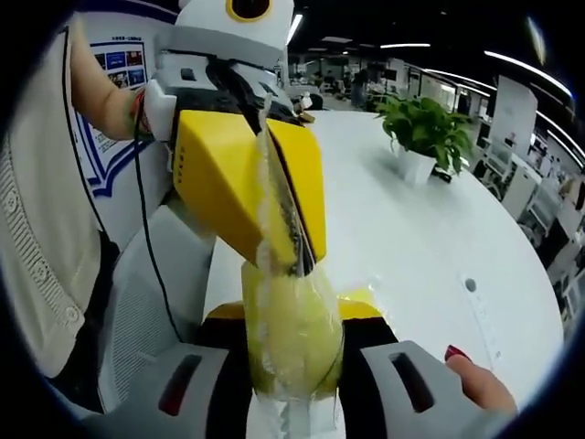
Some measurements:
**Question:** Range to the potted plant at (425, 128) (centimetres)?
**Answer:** Depth: 43.9 centimetres.

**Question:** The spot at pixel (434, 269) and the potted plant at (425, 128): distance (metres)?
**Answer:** Best guess: 0.406 metres.

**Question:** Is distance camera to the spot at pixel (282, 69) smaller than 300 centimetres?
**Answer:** yep

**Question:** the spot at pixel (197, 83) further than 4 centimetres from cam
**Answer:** yep

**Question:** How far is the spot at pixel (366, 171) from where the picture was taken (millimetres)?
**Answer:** Roughly 676 millimetres from the viewpoint.

